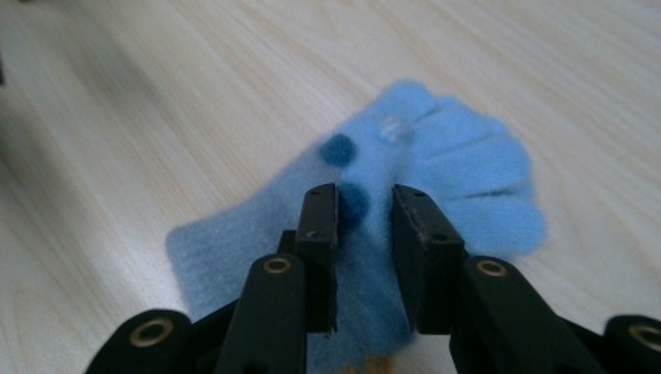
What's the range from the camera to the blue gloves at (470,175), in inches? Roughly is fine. 5 inches
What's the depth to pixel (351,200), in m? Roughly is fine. 0.11 meters
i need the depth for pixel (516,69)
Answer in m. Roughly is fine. 0.16 meters
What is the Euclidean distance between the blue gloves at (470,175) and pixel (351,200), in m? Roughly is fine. 0.04 meters
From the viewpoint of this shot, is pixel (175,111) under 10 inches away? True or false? True
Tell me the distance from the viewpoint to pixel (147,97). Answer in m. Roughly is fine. 0.16 meters
